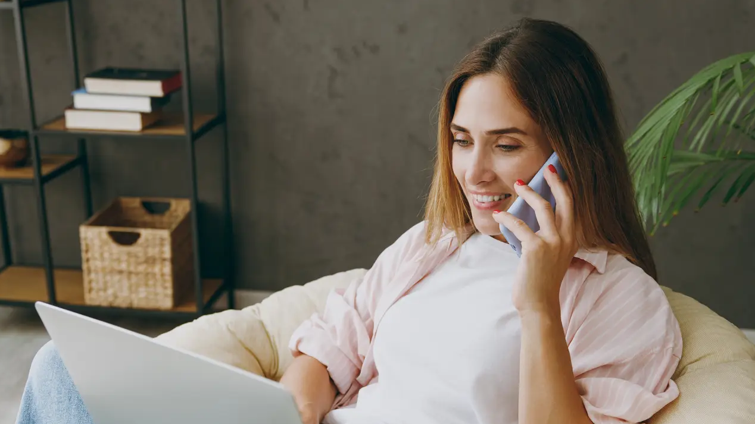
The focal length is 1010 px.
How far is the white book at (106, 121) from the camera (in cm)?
276.8
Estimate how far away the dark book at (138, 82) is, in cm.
273.2
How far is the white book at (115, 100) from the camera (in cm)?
274.8
